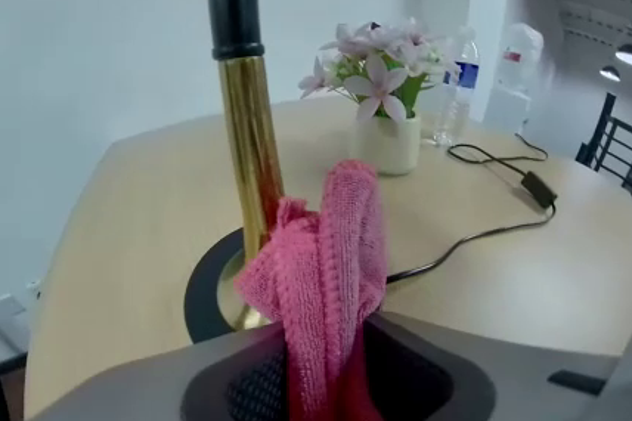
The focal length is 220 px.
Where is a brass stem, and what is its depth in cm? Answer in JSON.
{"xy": [247, 110], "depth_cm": 7.0}
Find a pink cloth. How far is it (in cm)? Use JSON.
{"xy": [319, 275], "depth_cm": 8.6}
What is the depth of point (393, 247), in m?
0.196
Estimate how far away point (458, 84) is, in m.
0.347
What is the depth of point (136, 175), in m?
0.306
